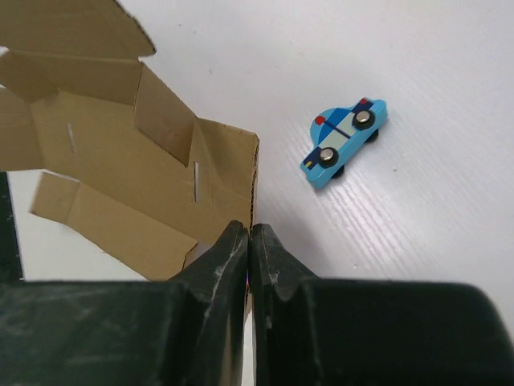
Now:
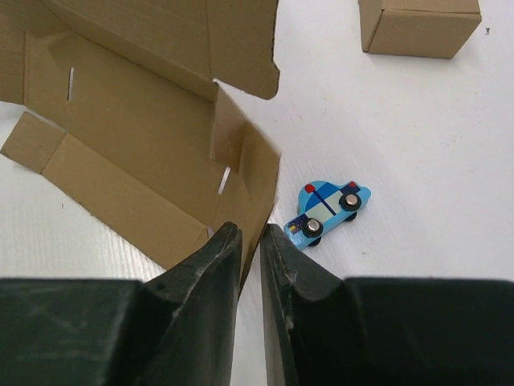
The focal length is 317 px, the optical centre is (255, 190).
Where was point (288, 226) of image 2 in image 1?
[304, 164]
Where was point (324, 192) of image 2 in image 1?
[335, 119]
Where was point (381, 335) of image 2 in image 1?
on the gripper
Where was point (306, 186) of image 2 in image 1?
[316, 119]
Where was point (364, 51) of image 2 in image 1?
out of view
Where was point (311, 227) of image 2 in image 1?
[325, 158]
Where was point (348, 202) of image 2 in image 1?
[360, 120]
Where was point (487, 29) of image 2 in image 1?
out of view
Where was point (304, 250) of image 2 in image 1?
[330, 183]
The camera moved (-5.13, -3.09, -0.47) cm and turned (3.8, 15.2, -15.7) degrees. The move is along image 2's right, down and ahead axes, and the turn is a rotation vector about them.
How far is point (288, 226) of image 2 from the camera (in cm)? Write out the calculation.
Same point in image 1: (304, 164)
Lens distortion: small
Without the rotation = (304, 164) rotated by (-3.8, -15.2, 15.7) degrees = (223, 188)
Disparity in x = 223 − 288 = -65 px
Pixels from centre = 223 − 255 = -32 px
Depth = (focal length × move right − pixels from centre × move ahead) ÷ disparity = (317 × (-5.13) − (-32) × (-0.47)) ÷ (-65) = (-1626.21 − 15.04) ÷ (-65) = -1641.25 ÷ (-65) = 25.2 cm
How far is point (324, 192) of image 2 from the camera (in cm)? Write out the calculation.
Same point in image 1: (335, 119)
Lens distortion: small
Without the rotation = (335, 119) rotated by (-3.8, -15.2, 15.7) degrees = (262, 155)
Disparity in x = 262 − 324 = -62 px
Pixels from centre = 262 − 255 = 7 px
Depth = (focal length × move right − pixels from centre × move ahead) ÷ disparity = (317 × (-5.13) − 7 × (-0.47)) ÷ (-62) = (-1626.21 − (-3.29)) ÷ (-62) = -1622.92 ÷ (-62) = 26.2 cm
